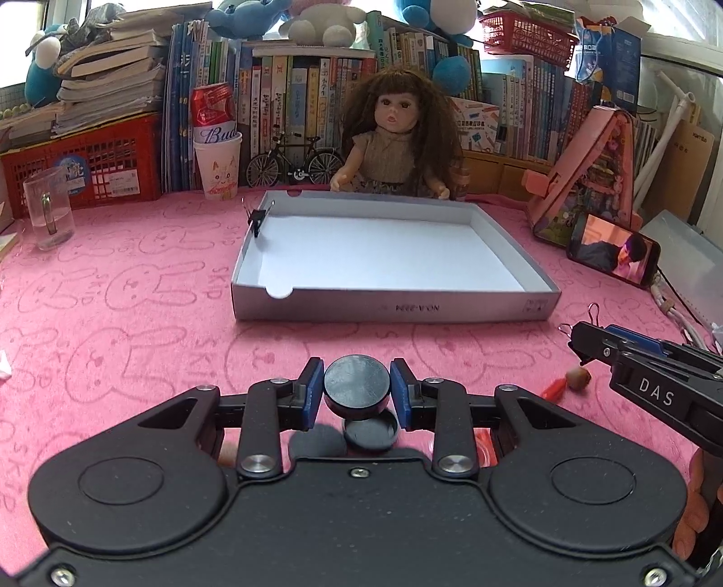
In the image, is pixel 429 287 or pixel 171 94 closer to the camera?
pixel 429 287

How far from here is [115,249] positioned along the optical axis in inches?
13.50

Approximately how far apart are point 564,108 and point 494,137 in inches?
9.25

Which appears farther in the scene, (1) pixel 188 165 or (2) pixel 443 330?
(1) pixel 188 165

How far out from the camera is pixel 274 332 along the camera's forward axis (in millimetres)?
262

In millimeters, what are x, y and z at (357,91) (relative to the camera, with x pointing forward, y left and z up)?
(455, 4, 295)

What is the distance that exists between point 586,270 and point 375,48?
0.518m

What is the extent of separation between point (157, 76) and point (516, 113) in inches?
26.06

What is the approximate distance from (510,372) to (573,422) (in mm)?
196

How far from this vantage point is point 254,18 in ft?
1.413

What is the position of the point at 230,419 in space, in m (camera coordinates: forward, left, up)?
(0.091, 0.039, -0.041)

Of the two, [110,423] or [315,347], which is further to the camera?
[315,347]

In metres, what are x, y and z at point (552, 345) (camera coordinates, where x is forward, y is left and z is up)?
(0.281, -0.184, -0.058)

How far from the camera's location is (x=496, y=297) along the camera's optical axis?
284 millimetres

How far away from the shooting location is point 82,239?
359 millimetres

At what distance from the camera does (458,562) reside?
35 millimetres

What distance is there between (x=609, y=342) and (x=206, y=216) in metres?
0.485

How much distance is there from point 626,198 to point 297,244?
507 millimetres

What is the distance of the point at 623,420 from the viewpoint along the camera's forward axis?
0.668 ft

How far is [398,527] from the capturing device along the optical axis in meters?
0.044

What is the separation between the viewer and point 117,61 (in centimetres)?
33.9

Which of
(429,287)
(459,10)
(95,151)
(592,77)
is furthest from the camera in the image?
(592,77)

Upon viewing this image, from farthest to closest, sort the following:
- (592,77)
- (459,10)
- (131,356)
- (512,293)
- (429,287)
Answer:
(592,77) → (459,10) → (429,287) → (512,293) → (131,356)
